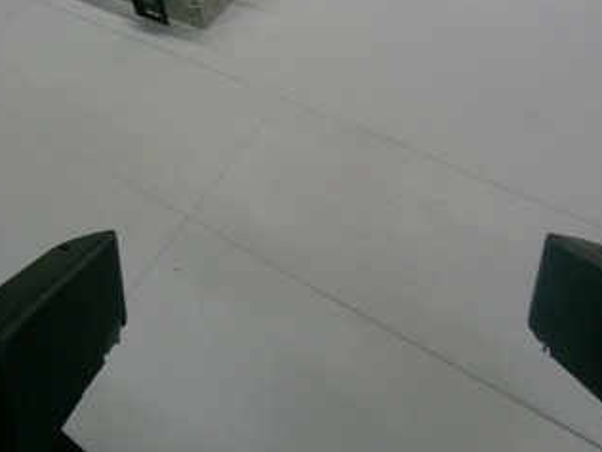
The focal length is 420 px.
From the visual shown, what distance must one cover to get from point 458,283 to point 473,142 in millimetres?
82

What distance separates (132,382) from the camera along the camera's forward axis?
180 mm

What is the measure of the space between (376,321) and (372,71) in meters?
0.15

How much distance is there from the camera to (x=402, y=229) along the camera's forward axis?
206 mm

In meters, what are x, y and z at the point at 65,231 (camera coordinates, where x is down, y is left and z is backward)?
(0.003, 0.125, -0.216)

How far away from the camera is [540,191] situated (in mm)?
211

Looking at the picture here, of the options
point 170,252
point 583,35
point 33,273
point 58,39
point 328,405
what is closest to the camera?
point 33,273

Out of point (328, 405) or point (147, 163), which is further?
point (147, 163)

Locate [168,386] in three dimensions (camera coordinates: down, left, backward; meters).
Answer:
(0.070, 0.058, -0.179)

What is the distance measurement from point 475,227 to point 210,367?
141mm

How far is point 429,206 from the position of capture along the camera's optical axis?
0.690 ft

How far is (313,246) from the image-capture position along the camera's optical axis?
0.20m

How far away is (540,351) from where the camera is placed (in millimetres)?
178

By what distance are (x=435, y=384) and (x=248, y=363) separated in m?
0.08

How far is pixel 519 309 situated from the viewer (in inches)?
7.30

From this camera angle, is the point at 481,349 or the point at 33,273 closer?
the point at 33,273

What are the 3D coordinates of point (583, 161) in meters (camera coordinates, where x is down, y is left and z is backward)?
(-0.033, -0.146, -0.217)

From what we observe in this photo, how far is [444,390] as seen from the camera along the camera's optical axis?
0.567 feet

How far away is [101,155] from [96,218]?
0.04 meters

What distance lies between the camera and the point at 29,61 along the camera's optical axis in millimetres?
277

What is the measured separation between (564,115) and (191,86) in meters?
0.22

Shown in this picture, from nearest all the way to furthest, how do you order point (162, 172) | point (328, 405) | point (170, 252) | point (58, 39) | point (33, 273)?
point (33, 273) < point (328, 405) < point (170, 252) < point (162, 172) < point (58, 39)

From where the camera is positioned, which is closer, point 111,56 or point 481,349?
point 481,349
